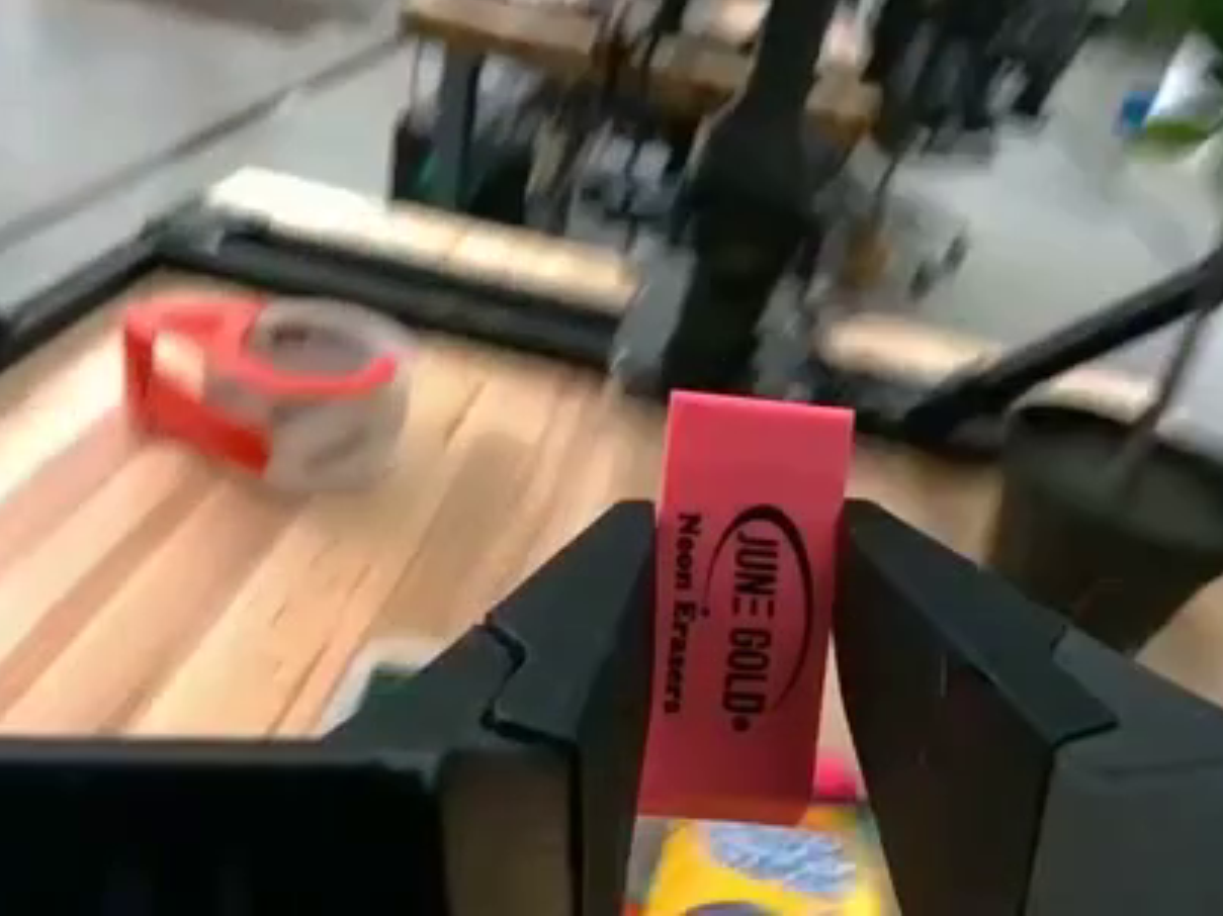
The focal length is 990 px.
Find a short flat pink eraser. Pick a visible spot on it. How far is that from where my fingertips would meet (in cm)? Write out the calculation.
Where the fingertips would meet: pixel (759, 549), depth ≈ 11.0 cm
Short flat pink eraser: pixel (748, 583), depth ≈ 10.0 cm
Forward = object depth - fingertip depth = 10.0 - 11.0 = -1.0 cm
Right of the fingertips ≈ -0.2 cm
Down from the fingertips ≈ 0.2 cm
Total distance = √(forward² + right² + down²) = √((-1.0)² + (-0.2)² + 0.2²) = 1.0 cm
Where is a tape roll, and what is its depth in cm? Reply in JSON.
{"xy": [262, 386], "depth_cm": 45.8}
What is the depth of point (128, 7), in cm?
422.8
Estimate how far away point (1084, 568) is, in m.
0.447
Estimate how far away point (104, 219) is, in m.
2.581
